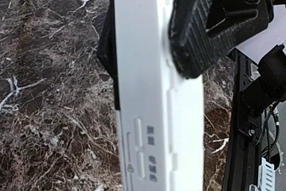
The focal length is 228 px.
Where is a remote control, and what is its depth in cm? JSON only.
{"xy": [156, 109], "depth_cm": 6.8}
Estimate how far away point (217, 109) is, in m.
0.426
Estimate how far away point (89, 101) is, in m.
0.313
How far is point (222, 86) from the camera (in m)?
0.476
